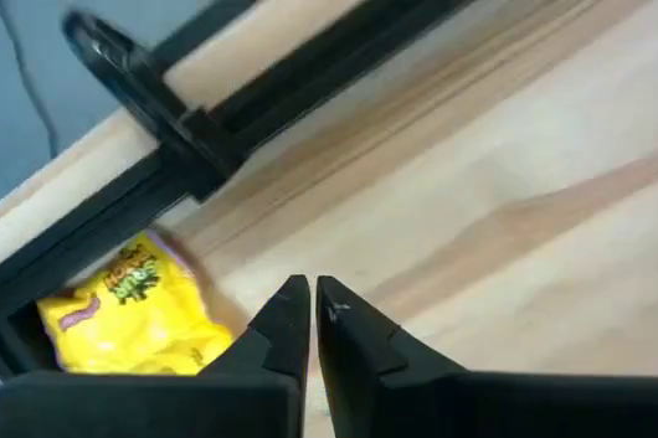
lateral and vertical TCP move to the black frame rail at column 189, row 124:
left: 0.039 m / up: 0.042 m
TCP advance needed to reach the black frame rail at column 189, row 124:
0.037 m
